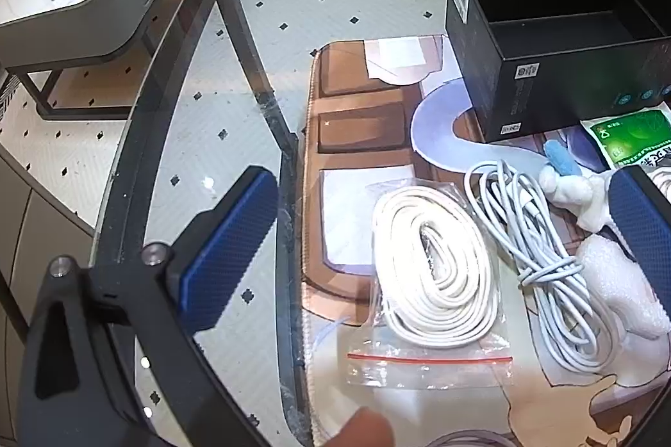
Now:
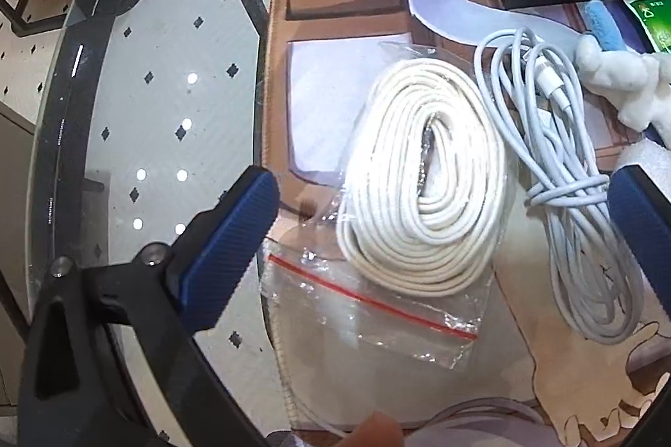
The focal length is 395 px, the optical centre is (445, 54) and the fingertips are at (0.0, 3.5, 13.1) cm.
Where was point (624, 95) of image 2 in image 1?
[578, 207]
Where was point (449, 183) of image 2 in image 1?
[450, 268]
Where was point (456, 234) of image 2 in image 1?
[465, 298]
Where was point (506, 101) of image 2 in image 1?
[493, 211]
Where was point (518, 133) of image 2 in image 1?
[504, 233]
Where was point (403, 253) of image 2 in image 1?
[426, 315]
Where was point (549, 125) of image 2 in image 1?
[528, 226]
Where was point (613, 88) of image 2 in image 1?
[568, 203]
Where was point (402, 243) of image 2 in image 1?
[424, 309]
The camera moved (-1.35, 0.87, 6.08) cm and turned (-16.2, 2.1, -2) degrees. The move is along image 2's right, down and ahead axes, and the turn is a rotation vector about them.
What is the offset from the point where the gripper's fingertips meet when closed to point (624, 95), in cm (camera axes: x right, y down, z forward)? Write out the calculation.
Match in image 1: (578, 207)
Lens distortion: significant, but it mostly cancels in the depth
With the camera's turn undone = (578, 207) rotated by (16.2, -2.1, 2) degrees = (551, 91)
Disparity in x = 551 - 624 = -73 px
Pixels from centre = 551 - 445 = 106 px
Depth = (focal length * move right - pixels from centre * move ahead) / disparity = (395 * (-1.35) - 106 * 6.08) / (-73) = (-533.25 - 644.48) / (-73) = -1177.73 / (-73) = 16.1 cm
Right of the camera ≈ 8.0 cm
Down from the camera ≈ 1.8 cm
From the fingertips = (right, down, depth) - fingertips = (8.0, 1.8, 16.1) - (0.0, 3.5, 13.1) = (8.0, -1.7, 3.0) cm
Would the fingertips close on that exact spot? no
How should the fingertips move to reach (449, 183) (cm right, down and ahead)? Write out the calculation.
Match in image 1: (450, 268)
Lens distortion: too large to triangulate
Depth by eye ≈ 13.2 cm
Right of the camera ≈ 0.1 cm
Down from the camera ≈ 4.5 cm
From the fingertips = (right, down, depth) - fingertips = (0.1, 4.5, 13.2) - (0.0, 3.5, 13.1) = (0.1, 1.0, 0.1) cm
Would the fingertips close on that exact spot? maybe
